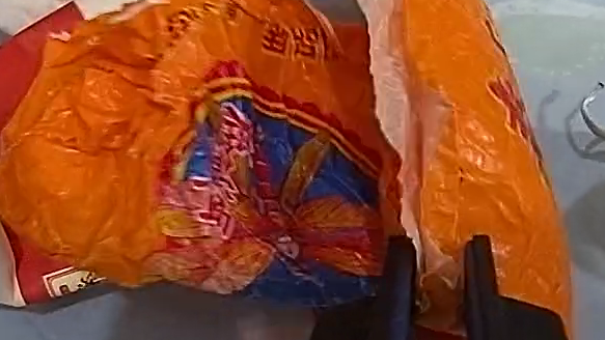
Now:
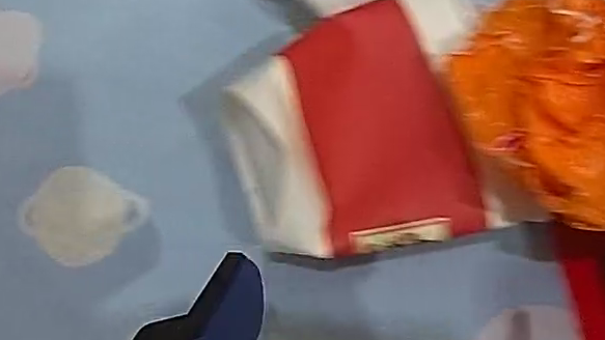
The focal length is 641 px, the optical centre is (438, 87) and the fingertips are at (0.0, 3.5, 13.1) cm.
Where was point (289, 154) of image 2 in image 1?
out of view
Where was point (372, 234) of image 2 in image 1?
[60, 275]
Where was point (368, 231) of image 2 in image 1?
[57, 272]
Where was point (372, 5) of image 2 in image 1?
[52, 16]
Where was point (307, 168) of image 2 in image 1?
out of view
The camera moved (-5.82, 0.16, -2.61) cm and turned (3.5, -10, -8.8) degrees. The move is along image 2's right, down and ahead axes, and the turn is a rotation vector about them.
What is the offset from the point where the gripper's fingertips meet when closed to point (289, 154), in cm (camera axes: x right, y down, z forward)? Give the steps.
Same point in image 1: out of view, so can't triangulate
Depth ≈ 17.2 cm
Right of the camera = (x - centre x) · depth / focal length = (289 - 438) · 17.2 / 641 = -4.0 cm
Down from the camera = (y - centre y) · depth / focal length = (154 - 87) · 17.2 / 641 = 1.8 cm
From the fingertips = (right, down, depth) - fingertips = (-4.0, 1.8, 17.2) - (0.0, 3.5, 13.1) = (-4.0, -1.7, 4.1) cm
Between the fingers? no
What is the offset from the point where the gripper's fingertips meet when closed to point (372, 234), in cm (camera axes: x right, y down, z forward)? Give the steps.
Same point in image 1: (60, 275)
Lens distortion: too large to triangulate
Depth ≈ 17.4 cm
Right of the camera = (x - centre x) · depth / focal length = (372 - 438) · 17.4 / 641 = -1.8 cm
Down from the camera = (y - centre y) · depth / focal length = (234 - 87) · 17.4 / 641 = 4.0 cm
From the fingertips = (right, down, depth) - fingertips = (-1.8, 4.0, 17.4) - (0.0, 3.5, 13.1) = (-1.8, 0.5, 4.3) cm
Between the fingers? no
